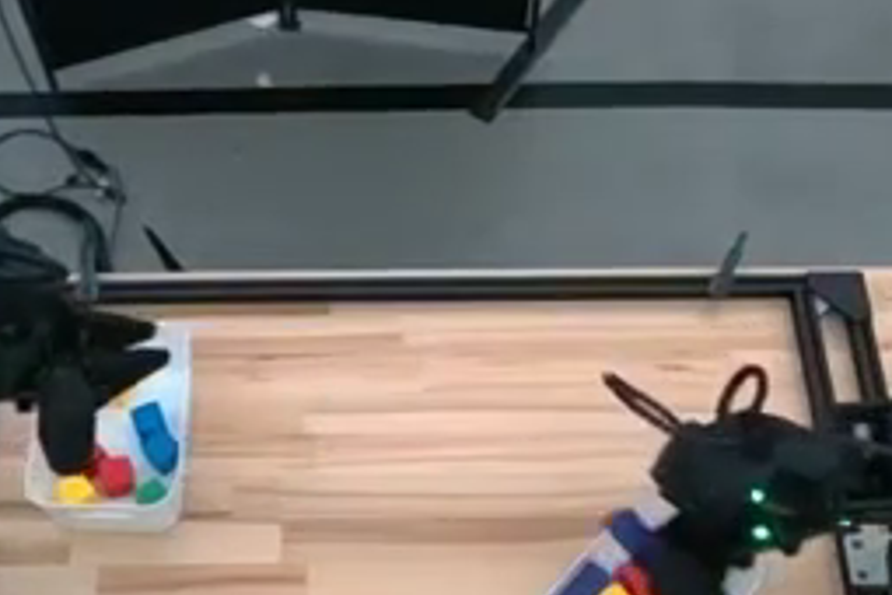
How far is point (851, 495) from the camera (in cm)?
72.0
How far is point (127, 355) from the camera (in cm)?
74.4
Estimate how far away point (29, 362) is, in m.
0.712
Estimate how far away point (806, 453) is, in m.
0.707
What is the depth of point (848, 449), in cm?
72.6
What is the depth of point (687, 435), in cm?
81.8
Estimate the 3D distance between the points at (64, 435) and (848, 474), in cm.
49.6
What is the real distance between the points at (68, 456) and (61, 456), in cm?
0.4
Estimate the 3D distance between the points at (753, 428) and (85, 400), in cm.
42.2
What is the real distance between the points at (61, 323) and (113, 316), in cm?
3.6
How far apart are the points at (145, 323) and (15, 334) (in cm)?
11.1
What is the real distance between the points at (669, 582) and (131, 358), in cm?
40.2
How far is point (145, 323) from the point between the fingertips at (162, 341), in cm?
1.8
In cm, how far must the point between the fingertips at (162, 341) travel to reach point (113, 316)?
3.7
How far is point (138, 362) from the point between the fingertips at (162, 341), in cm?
3.9
